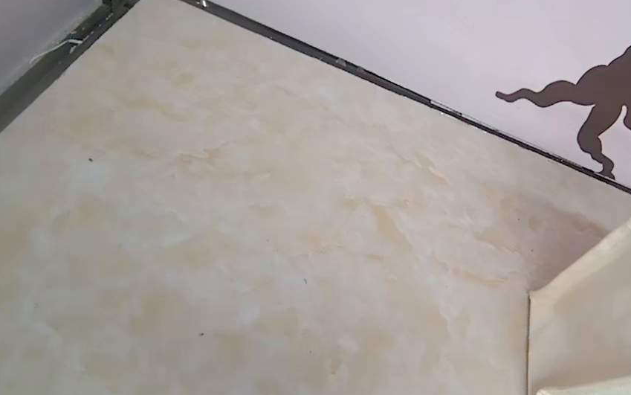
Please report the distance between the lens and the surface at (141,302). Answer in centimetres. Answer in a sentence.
From where the picture was taken, the surface at (141,302) is about 36.6 cm away.
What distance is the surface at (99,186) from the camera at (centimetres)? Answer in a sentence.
The estimated depth of the surface at (99,186) from the camera is 42.1 cm.
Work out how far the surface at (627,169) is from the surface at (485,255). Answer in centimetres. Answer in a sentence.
The segment joining the surface at (627,169) and the surface at (485,255) has a length of 30.3 cm.
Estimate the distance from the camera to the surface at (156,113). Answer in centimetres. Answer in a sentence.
The estimated depth of the surface at (156,113) from the camera is 48.6 cm.
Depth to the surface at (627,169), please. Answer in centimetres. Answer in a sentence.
The surface at (627,169) is at a depth of 61.5 cm.
